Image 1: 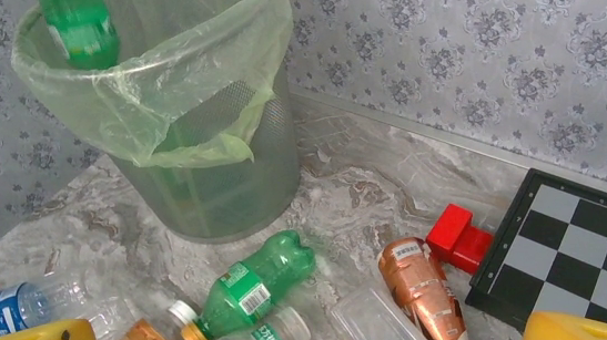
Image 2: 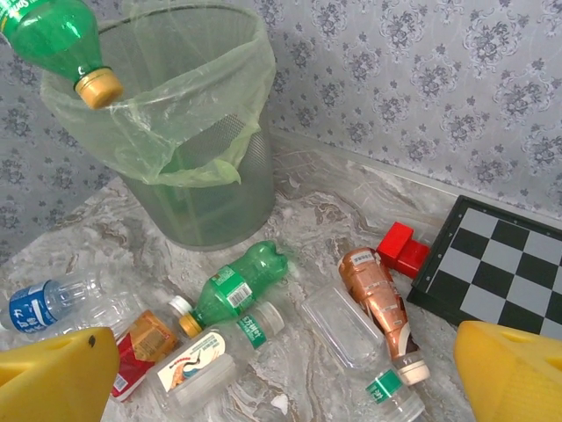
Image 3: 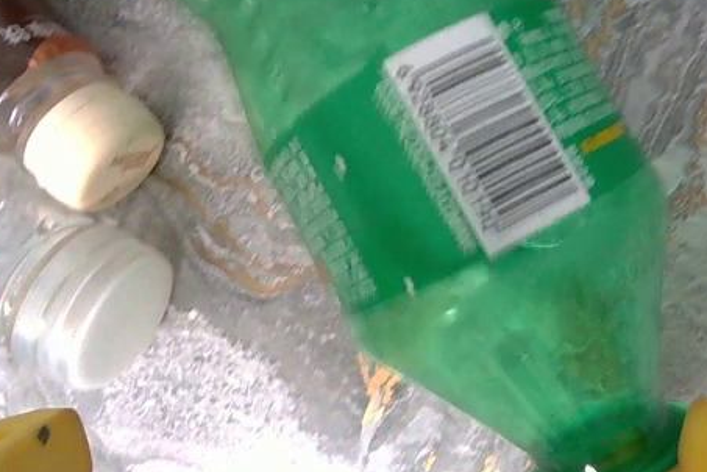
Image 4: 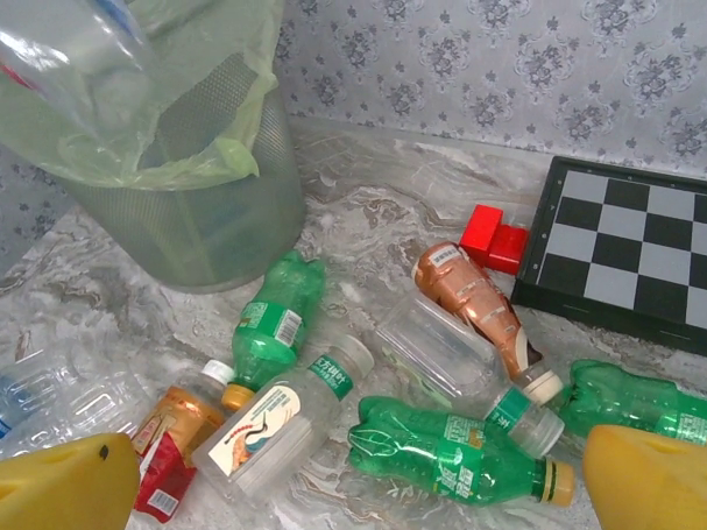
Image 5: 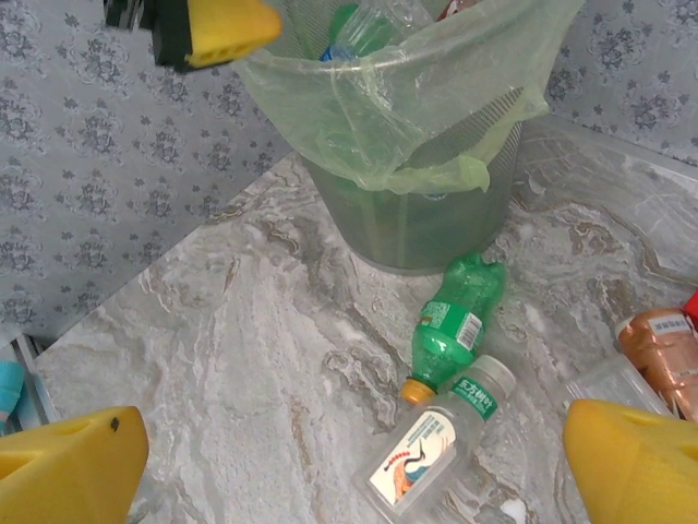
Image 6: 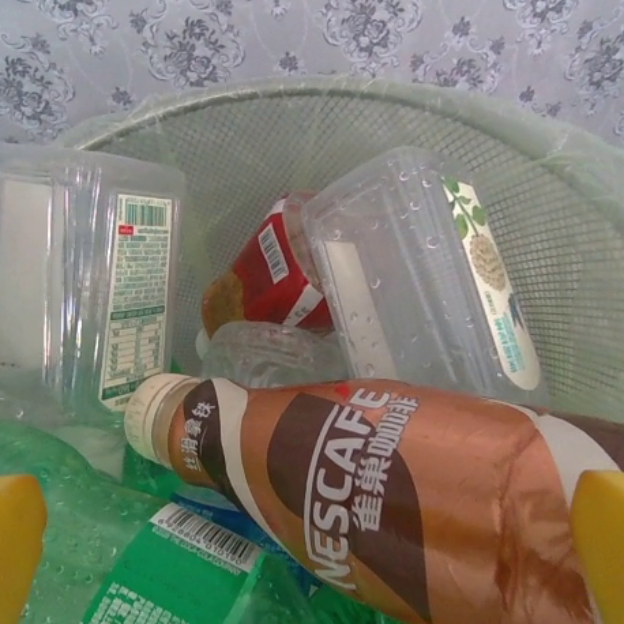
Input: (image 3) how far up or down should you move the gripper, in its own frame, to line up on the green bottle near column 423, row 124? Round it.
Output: 2 inches up.
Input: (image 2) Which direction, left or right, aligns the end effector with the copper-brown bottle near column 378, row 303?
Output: Right.
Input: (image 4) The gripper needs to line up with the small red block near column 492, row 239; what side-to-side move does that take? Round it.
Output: 6 inches to the right.
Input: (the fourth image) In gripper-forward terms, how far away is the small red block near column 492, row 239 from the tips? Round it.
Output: 15 inches.
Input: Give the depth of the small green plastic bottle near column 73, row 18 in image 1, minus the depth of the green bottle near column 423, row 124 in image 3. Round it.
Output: 13 inches.
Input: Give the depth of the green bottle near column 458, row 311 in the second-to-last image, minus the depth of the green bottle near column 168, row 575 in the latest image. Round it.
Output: 10 inches.
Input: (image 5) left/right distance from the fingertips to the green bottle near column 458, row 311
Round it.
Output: 4 inches to the right.
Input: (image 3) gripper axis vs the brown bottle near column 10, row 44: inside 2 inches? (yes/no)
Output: No.
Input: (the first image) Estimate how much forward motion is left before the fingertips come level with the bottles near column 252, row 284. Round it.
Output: 11 inches.
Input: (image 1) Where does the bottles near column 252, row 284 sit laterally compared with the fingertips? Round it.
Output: 2 inches to the left.
